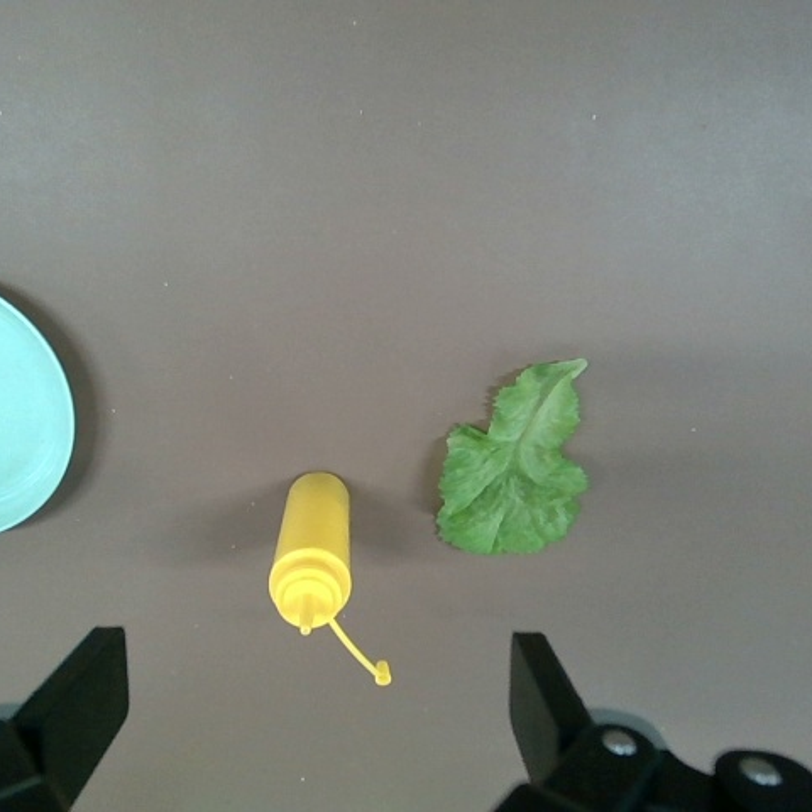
Going by the photo, to move the leaf to where the yellow squeeze bottle is, would you go right or left? -> left
With a forward move of 10 inches, do the fingertips end up beyond where they'd be level with the yellow squeeze bottle? True or false? -> True.
